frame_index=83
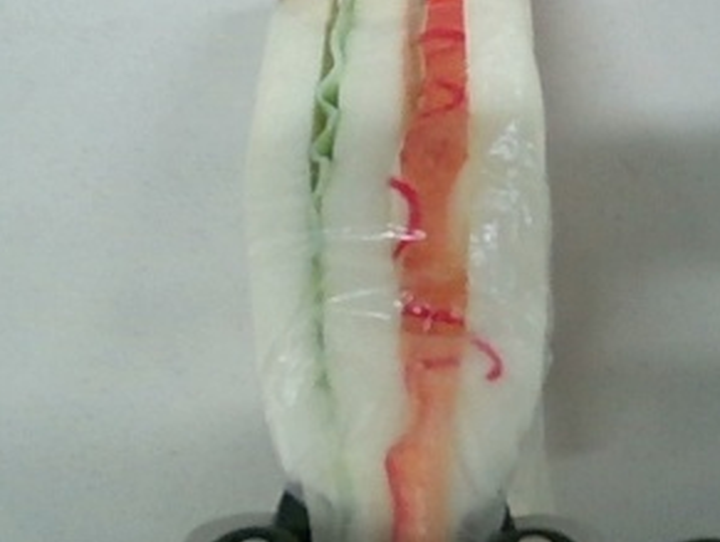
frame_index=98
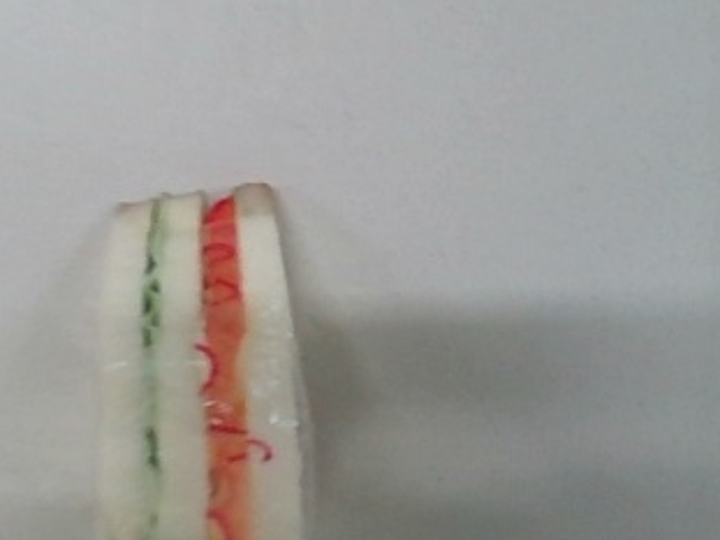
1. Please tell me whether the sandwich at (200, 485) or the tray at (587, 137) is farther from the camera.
the tray
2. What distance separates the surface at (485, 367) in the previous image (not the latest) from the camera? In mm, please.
142 mm
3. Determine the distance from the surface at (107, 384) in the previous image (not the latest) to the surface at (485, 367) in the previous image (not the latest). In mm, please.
132 mm
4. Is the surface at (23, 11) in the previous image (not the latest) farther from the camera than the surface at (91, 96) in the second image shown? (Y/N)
N
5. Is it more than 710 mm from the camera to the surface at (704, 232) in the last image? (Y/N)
N
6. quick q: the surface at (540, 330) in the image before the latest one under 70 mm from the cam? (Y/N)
N
